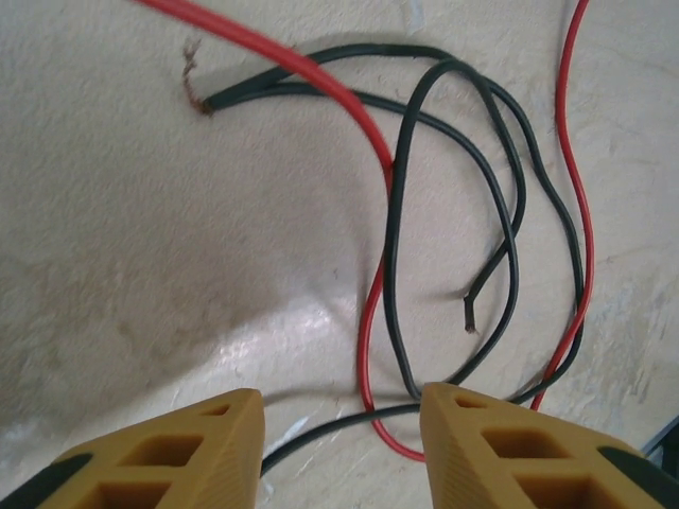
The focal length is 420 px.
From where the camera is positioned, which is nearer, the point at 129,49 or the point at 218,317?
the point at 129,49

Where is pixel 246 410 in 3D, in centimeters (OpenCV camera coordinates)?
(-1.7, 3.1, 8.0)

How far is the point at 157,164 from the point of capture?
9.5 centimetres

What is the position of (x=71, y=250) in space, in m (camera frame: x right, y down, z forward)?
(-0.057, 0.000, 0.089)

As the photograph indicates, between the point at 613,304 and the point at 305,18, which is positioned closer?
the point at 305,18

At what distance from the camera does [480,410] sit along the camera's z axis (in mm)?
76

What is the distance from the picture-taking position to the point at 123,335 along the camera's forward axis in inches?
3.85

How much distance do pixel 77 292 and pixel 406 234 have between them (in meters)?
0.09

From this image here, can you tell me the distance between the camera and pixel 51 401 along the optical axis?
9.2cm

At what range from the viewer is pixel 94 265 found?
92mm

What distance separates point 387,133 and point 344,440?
10.2cm

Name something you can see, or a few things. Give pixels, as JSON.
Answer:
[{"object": "red cable", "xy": [362, 350]}, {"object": "black cable", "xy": [389, 265]}]

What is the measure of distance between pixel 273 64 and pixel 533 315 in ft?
0.49

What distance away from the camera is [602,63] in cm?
17.3

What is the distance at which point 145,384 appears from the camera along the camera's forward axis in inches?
4.04

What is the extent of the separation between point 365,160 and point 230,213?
0.04m

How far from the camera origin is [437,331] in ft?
0.50
